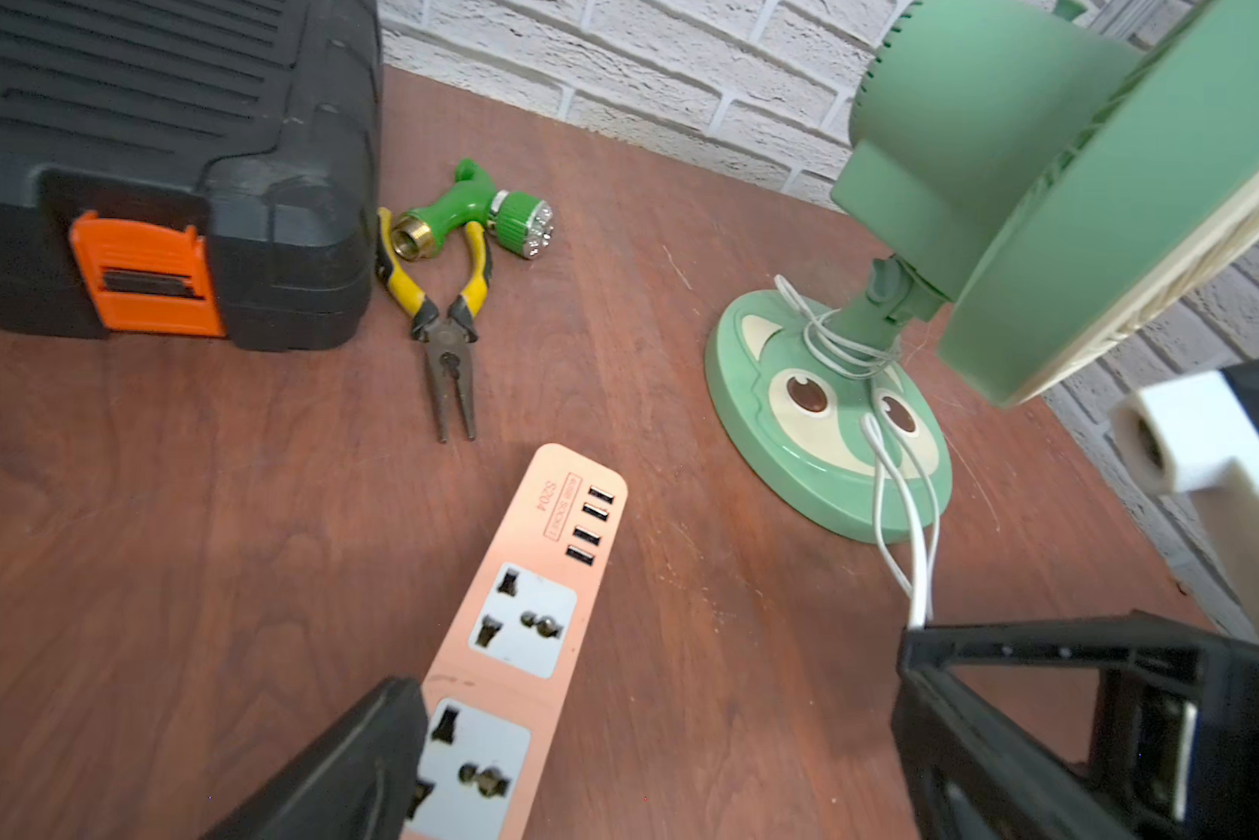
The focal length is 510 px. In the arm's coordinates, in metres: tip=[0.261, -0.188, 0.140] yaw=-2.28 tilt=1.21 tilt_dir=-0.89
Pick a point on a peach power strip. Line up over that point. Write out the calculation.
Peach power strip: pixel (496, 684)
Where the gripper would land: (529, 753)
Gap right in the image ≈ -0.014 m
Gap up in the image ≈ 0.018 m
Image right, in the arm's axes = (cos(yaw), sin(yaw)) = (cos(-2.28), sin(-2.28)) = (-0.651, -0.759)
Image up, in the arm's axes = (-sin(yaw), cos(yaw)) = (0.759, -0.651)
Move = gap right × image right + gap up × image up = -0.014 × (-0.651, -0.759) + 0.018 × (0.759, -0.651) = (0.023, -0.001) m
Goal = tip + move = (0.261, -0.188) + (0.023, -0.001) = (0.284, -0.189) m
Length of the move = √(0.023² + (-0.001)²) = 0.023 m
Already lined up (within 0.02 m)? 0.023 ≥ 0.02, so no
